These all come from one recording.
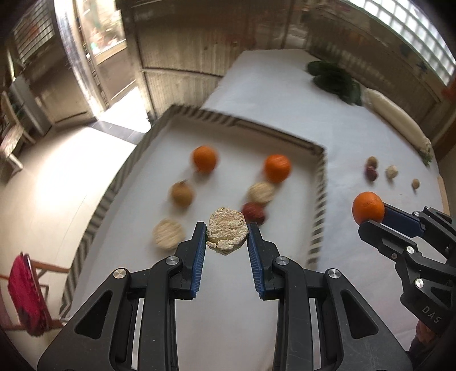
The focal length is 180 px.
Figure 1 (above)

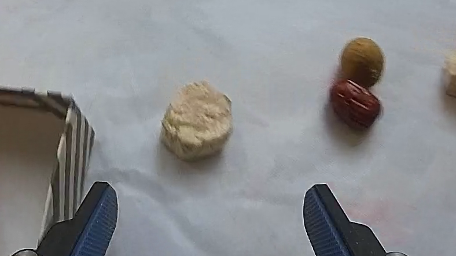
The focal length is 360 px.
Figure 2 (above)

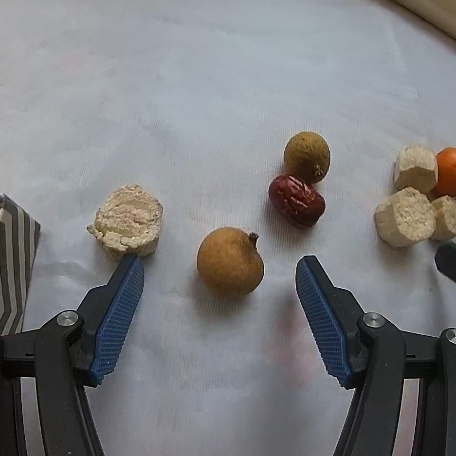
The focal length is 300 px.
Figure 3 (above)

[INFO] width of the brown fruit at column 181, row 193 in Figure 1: 0.025 meters.
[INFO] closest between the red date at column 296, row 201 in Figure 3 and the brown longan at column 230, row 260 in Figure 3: The brown longan.
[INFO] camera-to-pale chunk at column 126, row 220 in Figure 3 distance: 0.116 meters.
